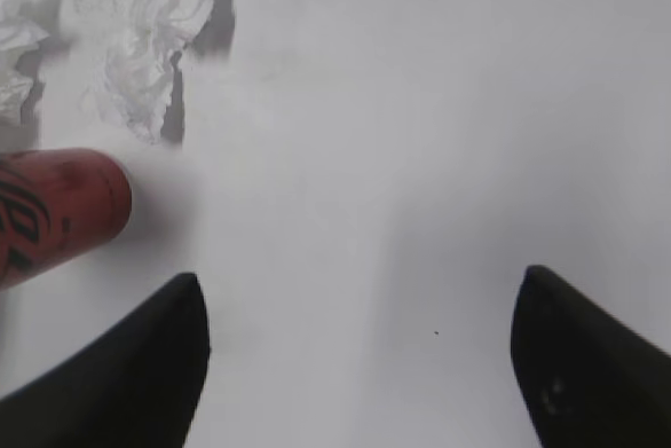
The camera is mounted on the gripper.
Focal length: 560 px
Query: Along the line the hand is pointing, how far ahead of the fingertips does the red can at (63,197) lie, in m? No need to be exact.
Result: about 0.12 metres
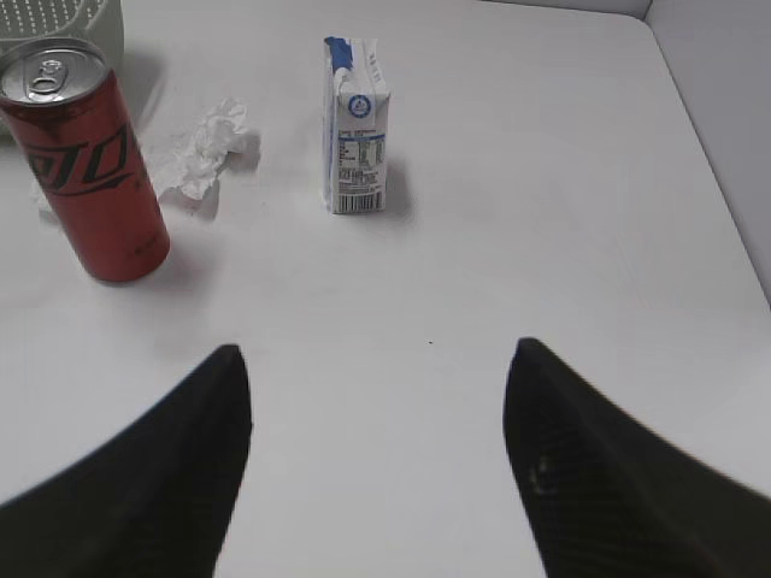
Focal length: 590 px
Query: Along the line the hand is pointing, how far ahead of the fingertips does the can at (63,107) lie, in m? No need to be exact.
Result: about 0.18 metres
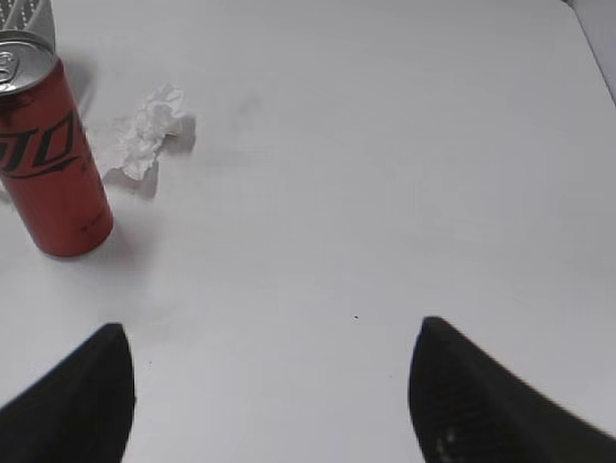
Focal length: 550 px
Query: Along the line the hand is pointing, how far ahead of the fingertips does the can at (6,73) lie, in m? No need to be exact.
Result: about 0.20 metres
